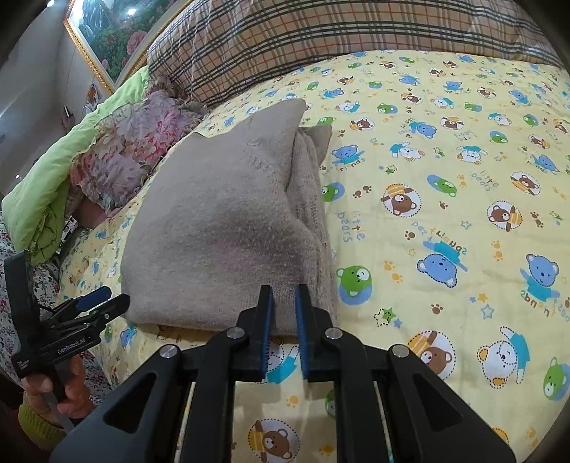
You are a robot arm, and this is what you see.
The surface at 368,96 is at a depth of 0.252 m.
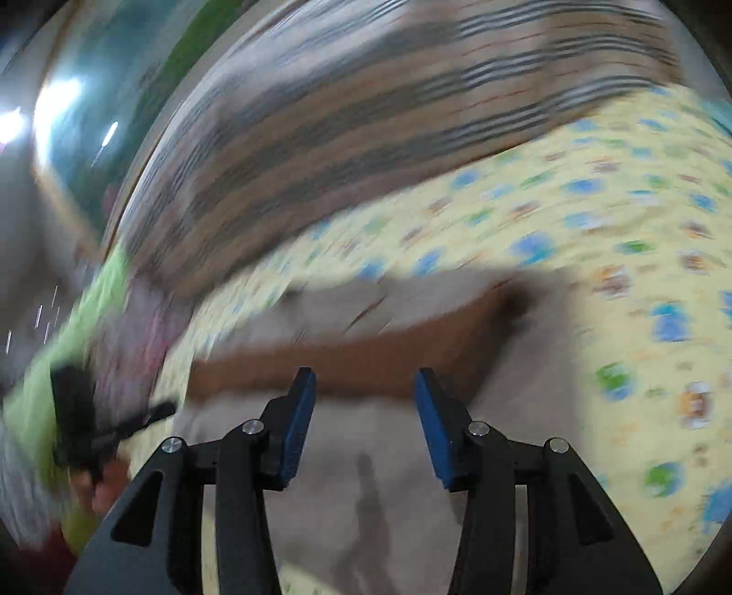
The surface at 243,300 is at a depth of 0.483 m.
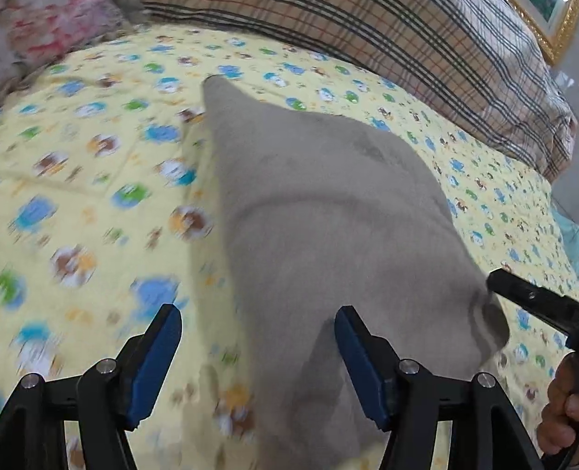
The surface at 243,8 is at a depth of 0.377 m.
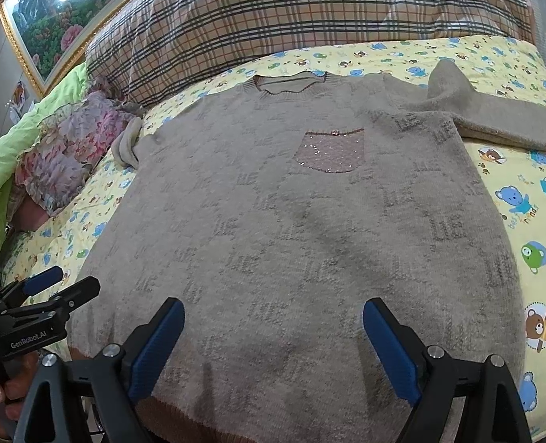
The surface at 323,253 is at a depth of 0.176 m.
